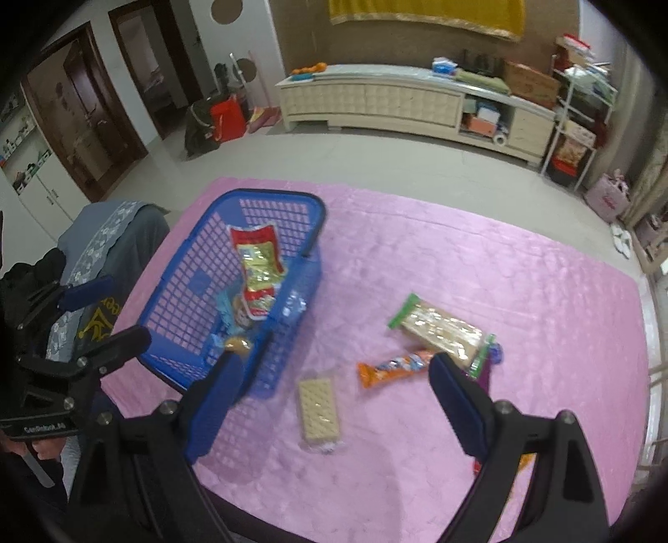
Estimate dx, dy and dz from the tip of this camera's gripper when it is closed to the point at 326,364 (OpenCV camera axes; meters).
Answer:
(-0.013, 0.065, 0.183)

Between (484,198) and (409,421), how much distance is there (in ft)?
3.54

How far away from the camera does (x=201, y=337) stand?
1.093ft

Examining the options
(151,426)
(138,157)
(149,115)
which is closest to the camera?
(151,426)

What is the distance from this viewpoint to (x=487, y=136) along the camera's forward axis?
1.09 metres

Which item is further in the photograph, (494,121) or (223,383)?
(494,121)

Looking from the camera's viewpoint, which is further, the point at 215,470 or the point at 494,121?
the point at 494,121

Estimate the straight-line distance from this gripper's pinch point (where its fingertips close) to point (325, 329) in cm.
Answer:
20.9

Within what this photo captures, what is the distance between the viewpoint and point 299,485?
23.6cm

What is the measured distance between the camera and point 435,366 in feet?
0.33

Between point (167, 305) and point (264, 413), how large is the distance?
0.604 ft

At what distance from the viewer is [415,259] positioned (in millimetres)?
372

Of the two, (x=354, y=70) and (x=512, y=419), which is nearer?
(x=512, y=419)

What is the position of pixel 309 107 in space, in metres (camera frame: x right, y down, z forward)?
(-0.156, -1.063, 1.275)

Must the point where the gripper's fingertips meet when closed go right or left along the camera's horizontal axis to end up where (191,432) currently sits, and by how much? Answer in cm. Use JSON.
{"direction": "left", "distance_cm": 4.5}

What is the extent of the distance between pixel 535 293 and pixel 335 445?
0.37 m

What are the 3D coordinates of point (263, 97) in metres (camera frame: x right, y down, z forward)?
(-0.548, -1.417, 1.508)

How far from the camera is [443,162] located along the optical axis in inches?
44.11

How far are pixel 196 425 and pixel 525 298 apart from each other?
1.375 ft

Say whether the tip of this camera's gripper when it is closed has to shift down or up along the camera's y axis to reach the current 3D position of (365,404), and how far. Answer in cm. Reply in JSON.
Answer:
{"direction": "down", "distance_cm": 10.8}

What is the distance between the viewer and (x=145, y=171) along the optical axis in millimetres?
1647

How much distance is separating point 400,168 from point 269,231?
100.1cm

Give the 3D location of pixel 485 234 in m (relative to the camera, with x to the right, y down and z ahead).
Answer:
(0.258, -0.085, 0.379)

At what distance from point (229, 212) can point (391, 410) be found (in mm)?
339

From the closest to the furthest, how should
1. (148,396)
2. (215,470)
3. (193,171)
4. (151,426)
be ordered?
(151,426) → (215,470) → (148,396) → (193,171)

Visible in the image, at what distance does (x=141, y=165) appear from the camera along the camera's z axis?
1.76 meters

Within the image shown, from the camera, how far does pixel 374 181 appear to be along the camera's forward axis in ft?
3.57
